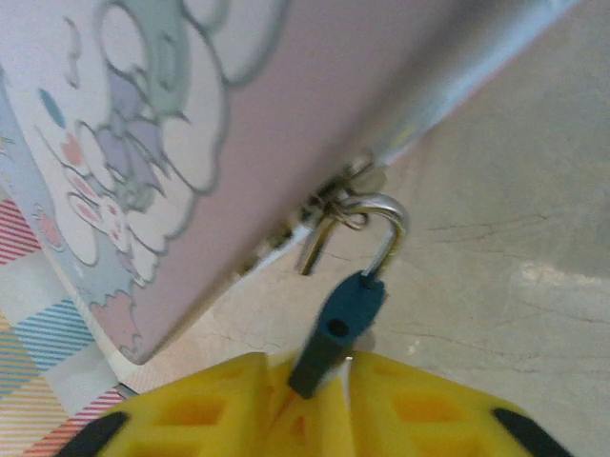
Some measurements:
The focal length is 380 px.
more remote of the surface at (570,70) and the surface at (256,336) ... the surface at (256,336)
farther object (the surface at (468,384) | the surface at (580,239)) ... the surface at (468,384)
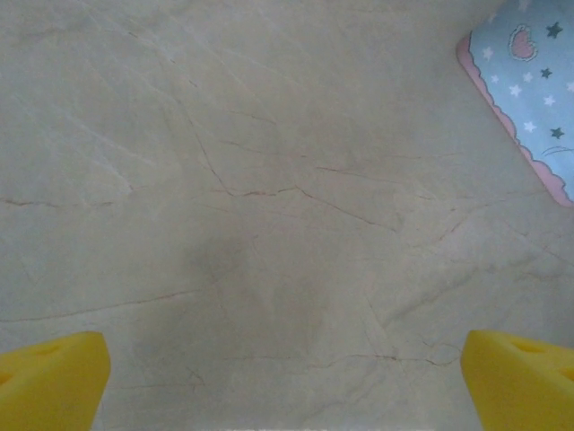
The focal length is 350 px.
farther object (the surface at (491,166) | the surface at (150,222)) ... the surface at (491,166)
